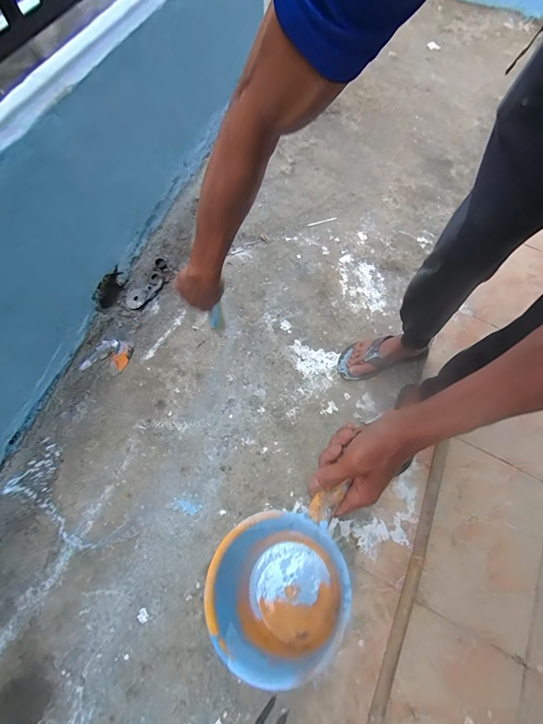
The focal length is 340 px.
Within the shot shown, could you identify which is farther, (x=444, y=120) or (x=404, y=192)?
(x=444, y=120)

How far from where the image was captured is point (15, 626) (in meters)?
0.682

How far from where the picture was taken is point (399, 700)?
0.666m

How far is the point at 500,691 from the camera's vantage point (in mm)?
691

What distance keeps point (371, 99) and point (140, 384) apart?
1382 millimetres

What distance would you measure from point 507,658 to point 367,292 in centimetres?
94.8

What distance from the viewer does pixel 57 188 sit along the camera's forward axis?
2.490ft

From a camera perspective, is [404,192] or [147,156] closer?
[147,156]

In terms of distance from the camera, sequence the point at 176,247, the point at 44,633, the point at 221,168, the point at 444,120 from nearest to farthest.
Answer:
the point at 221,168
the point at 44,633
the point at 176,247
the point at 444,120

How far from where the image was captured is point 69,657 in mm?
668

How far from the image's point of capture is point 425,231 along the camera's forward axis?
1.190 m

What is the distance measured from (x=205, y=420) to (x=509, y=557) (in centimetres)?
79.5

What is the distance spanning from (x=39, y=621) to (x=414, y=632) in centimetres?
77.4

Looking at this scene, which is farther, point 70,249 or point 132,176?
point 132,176

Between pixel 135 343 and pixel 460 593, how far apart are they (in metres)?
1.016

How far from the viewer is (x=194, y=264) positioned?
50.3 centimetres

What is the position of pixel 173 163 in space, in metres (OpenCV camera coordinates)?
(-0.327, -0.659, 1.118)

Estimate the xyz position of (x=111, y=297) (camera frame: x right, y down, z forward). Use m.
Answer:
(-0.484, -0.195, 1.020)

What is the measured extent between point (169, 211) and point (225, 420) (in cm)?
75.2

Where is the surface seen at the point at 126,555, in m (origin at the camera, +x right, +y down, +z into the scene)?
(-0.322, 0.428, 0.745)

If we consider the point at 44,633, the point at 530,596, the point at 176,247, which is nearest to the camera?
the point at 44,633

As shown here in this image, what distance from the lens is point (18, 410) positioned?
0.796 meters

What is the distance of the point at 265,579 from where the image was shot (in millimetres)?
430
